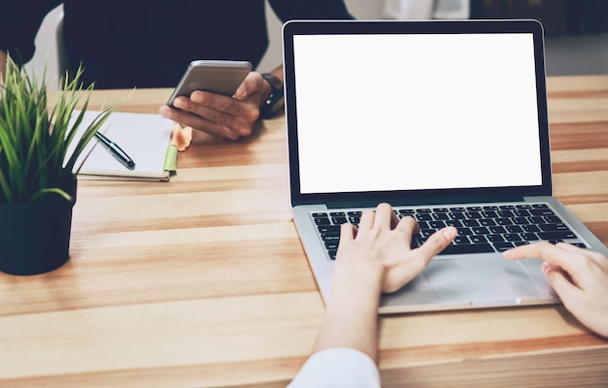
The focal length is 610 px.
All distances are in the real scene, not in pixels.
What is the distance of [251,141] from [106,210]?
0.32 m

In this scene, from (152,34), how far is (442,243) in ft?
3.74

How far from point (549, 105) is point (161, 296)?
0.92 m

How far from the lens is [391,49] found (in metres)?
0.83

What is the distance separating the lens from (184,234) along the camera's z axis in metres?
0.75

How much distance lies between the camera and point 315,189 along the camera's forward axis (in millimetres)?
795

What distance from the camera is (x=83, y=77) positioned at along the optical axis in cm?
154

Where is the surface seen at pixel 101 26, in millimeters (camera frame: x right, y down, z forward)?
(-495, -410, 1503)

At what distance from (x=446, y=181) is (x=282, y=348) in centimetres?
37

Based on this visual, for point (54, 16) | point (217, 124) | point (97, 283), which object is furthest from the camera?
point (54, 16)

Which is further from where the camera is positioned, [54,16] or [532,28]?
[54,16]

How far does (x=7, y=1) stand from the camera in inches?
54.0

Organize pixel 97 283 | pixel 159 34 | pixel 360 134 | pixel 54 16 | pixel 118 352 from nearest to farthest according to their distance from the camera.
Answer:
pixel 118 352, pixel 97 283, pixel 360 134, pixel 159 34, pixel 54 16

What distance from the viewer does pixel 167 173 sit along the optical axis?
89 centimetres

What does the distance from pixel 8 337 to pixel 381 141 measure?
49 centimetres

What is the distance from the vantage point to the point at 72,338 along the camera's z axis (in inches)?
22.2

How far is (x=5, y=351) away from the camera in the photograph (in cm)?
54

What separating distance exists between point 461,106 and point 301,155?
9.2 inches

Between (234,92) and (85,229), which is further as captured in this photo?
(234,92)

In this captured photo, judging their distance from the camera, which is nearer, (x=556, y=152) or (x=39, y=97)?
(x=39, y=97)

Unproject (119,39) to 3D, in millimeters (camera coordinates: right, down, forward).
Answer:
(-458, -386, 1529)

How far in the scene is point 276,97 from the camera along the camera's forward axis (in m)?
1.18

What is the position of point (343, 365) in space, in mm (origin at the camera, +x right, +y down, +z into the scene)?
(33, 144, 516)
